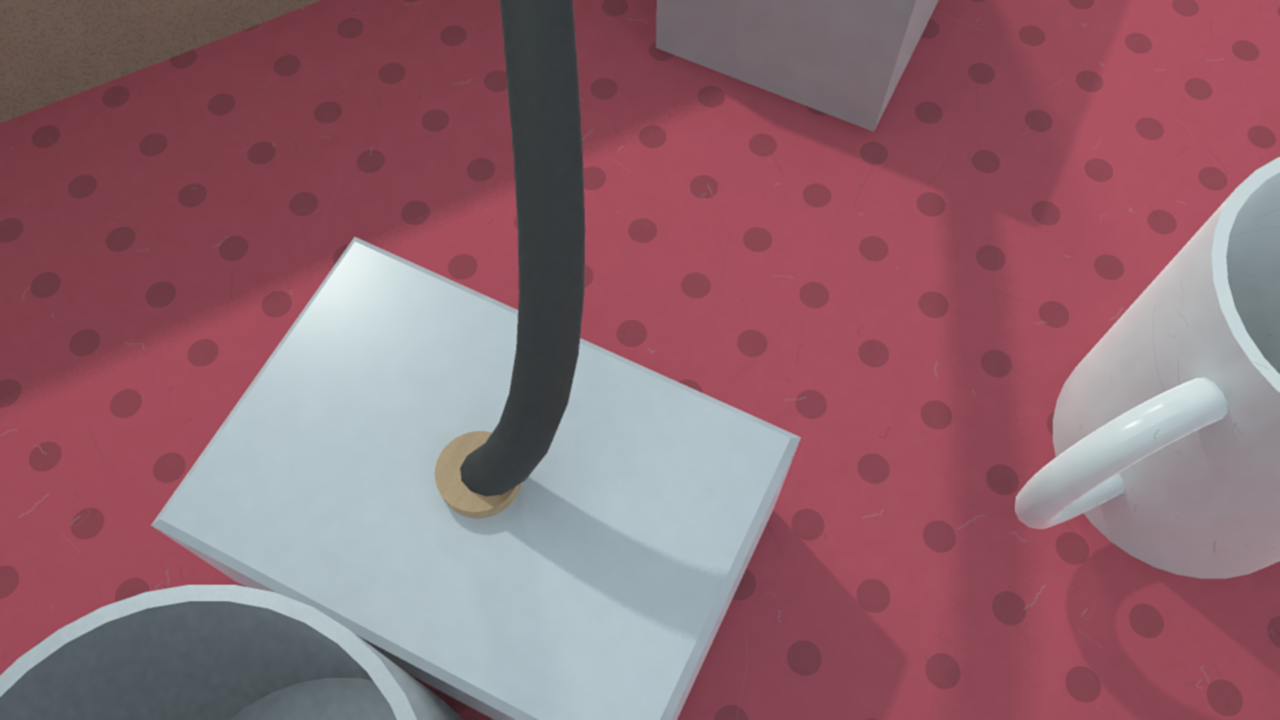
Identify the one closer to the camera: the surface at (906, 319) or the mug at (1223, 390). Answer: mug at (1223, 390)
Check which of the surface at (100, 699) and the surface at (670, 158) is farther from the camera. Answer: surface at (670, 158)
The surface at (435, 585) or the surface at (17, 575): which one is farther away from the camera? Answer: surface at (17, 575)
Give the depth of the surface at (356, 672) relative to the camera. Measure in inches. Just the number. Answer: 10.5
